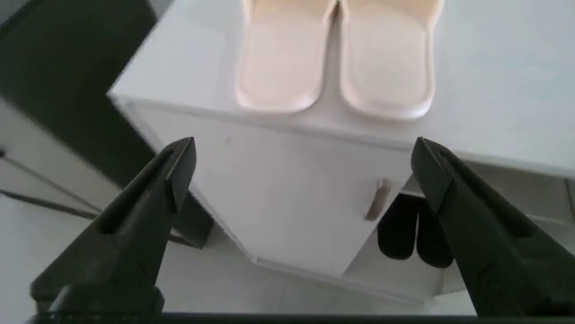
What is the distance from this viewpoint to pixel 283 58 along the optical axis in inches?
11.78

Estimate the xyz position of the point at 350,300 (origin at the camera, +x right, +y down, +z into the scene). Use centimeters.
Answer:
(20.5, 44.0, 92.8)

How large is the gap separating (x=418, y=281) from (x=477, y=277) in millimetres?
821

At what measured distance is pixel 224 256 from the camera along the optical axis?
103.7cm

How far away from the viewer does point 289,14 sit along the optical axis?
0.315 m

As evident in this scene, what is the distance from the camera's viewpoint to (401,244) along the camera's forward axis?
0.634 m

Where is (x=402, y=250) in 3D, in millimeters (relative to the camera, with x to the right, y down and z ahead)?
(249, 192, 629)

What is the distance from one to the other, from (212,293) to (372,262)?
0.542m

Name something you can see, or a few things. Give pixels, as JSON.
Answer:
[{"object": "handle", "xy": [377, 198]}]

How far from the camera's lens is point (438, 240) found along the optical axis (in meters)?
0.612

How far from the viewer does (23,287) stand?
3.543 feet

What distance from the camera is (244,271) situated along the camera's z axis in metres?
1.008

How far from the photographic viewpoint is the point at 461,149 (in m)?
0.262
